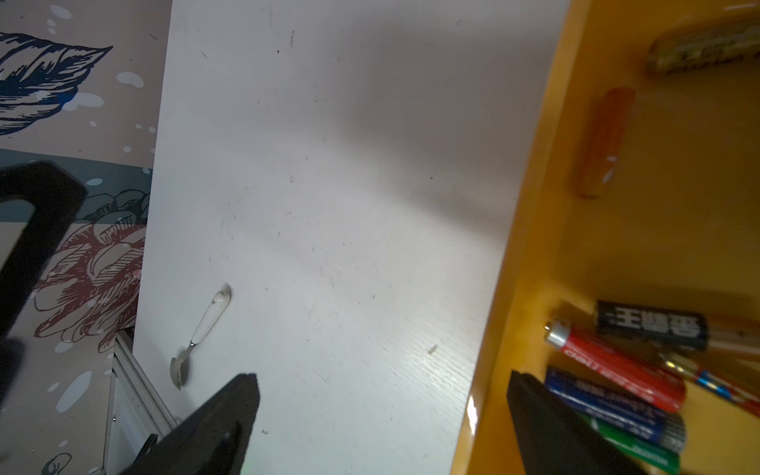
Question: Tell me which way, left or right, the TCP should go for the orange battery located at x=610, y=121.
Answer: right

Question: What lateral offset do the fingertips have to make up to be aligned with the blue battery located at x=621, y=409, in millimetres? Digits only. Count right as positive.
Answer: 103

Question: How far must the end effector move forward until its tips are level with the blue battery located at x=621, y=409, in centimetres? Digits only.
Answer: 0.9

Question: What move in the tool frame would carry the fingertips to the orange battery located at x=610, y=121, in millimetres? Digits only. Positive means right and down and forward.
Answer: 100, -78, 63

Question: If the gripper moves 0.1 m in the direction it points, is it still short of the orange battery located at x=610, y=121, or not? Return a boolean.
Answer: False

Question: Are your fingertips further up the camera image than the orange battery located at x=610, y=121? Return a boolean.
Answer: False

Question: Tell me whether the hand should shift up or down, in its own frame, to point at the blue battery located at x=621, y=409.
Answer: down

